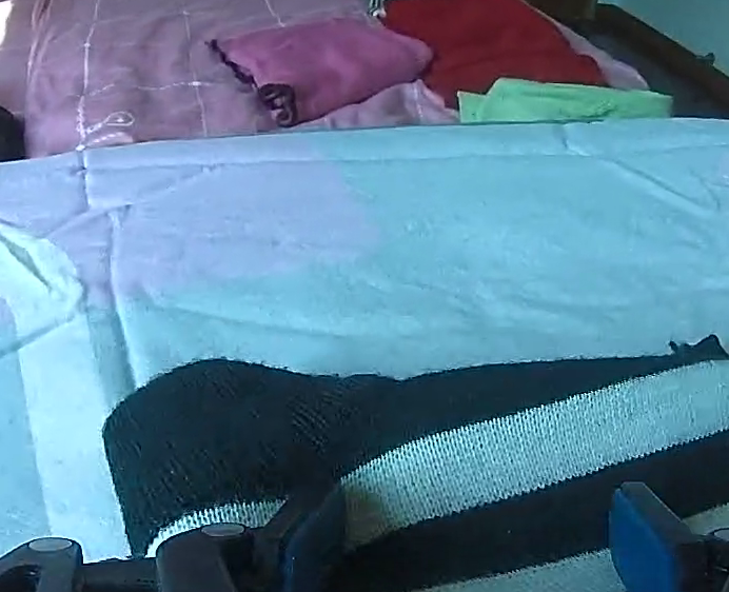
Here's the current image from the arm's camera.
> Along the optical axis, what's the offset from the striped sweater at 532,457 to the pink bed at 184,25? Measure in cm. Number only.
98.8
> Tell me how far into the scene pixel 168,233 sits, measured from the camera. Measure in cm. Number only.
26.9
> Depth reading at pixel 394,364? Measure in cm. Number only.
22.8
